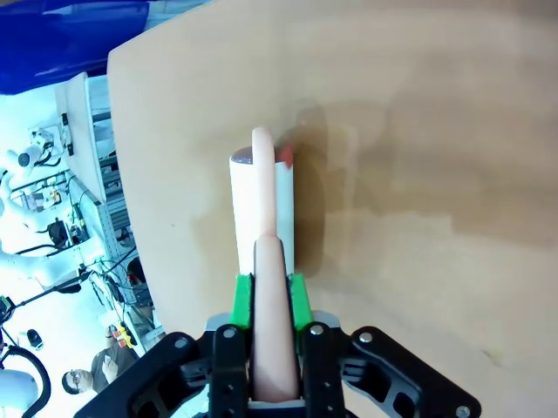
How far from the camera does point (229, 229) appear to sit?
12.24 inches

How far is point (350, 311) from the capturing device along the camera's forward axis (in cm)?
22.4

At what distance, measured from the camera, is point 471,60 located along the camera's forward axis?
0.376ft

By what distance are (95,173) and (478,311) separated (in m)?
1.452

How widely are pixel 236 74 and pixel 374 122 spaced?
125 mm

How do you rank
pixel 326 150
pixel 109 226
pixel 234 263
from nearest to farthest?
pixel 326 150
pixel 234 263
pixel 109 226

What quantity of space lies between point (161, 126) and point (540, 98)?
0.367 metres

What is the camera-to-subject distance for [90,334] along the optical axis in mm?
3135

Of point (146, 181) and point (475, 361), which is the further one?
point (146, 181)

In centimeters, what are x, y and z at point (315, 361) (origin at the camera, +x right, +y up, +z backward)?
(1.2, -4.8, -9.6)

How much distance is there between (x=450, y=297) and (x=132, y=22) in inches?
68.98

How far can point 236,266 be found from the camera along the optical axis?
32.1 centimetres

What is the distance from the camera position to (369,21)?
14.2cm

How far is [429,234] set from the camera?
0.530 feet

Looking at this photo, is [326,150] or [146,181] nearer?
[326,150]

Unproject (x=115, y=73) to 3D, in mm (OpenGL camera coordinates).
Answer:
(-268, 233, -432)

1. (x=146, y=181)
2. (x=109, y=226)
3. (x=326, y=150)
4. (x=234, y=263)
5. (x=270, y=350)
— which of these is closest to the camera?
(x=270, y=350)

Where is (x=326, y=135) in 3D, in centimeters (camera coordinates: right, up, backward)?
(2.9, 5.0, -19.1)

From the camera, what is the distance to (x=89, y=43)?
1181mm

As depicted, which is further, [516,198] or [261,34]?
[261,34]

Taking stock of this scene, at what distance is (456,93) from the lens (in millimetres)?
126

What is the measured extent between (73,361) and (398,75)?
4.036 m

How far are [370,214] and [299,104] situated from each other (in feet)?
0.279
